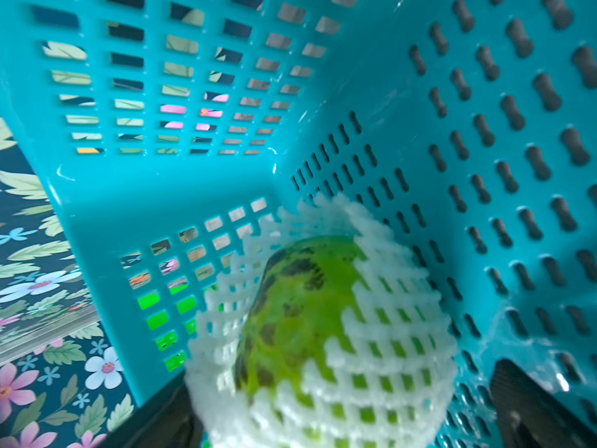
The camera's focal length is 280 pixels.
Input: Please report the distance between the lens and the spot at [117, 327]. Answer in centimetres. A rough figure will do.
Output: 15 centimetres, roughly.
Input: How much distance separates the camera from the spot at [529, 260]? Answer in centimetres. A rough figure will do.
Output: It's about 8 centimetres away.
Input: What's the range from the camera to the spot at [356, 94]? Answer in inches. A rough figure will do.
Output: 4 inches, roughly.
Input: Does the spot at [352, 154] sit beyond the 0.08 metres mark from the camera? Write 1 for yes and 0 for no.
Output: 1
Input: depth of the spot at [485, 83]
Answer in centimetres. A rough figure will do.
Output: I'd say 7 centimetres.
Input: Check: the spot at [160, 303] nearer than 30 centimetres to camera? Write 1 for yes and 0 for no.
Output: 1
